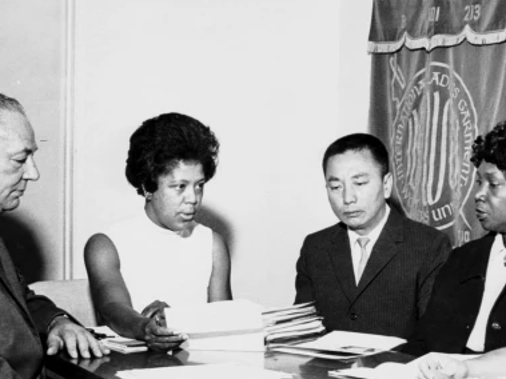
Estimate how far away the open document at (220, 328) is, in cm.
341.4
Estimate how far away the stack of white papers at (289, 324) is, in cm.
360.7
